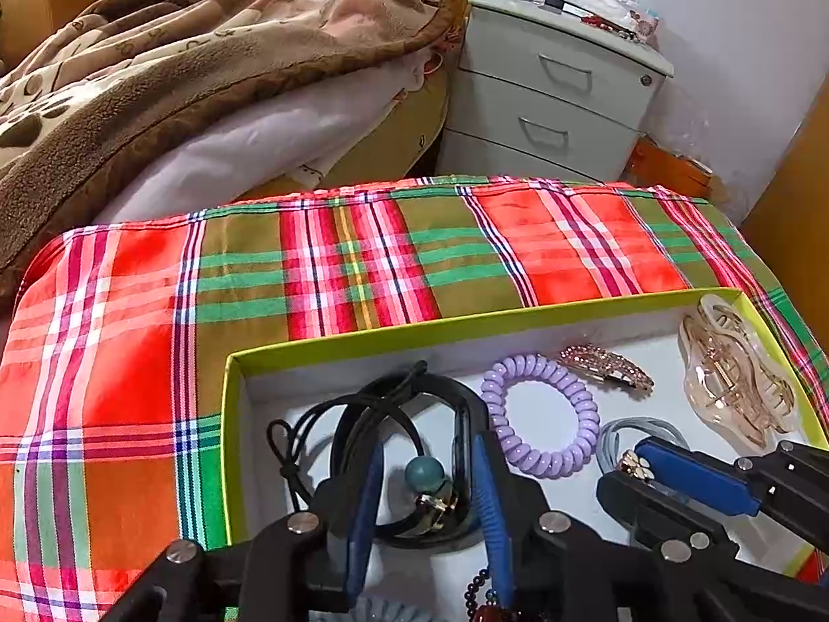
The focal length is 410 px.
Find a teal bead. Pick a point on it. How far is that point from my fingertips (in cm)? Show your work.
Where the fingertips would meet: at (425, 445), depth ≈ 13.1 cm
Teal bead: at (424, 474), depth ≈ 12.6 cm
Ahead = object depth - fingertip depth = 12.6 - 13.1 = -0.5 cm
Right of the fingertips ≈ 0.0 cm
Down from the fingertips ≈ 0.9 cm
Distance = √(ahead² + right² + down²) = √((-0.5)² + 0.0² + 0.9²) = 1.0 cm
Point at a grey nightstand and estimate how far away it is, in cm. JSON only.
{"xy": [552, 95], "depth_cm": 65.5}
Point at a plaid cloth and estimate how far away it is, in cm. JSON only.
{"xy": [353, 261], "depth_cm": 19.3}
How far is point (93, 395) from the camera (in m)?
0.125
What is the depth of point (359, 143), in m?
0.514
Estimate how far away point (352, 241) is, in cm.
20.1
